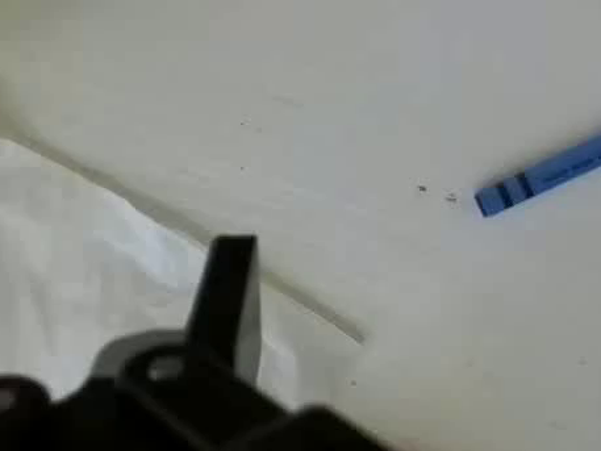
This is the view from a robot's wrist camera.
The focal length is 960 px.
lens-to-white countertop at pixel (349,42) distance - 27 cm
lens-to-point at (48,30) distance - 27 cm
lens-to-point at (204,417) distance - 11 cm
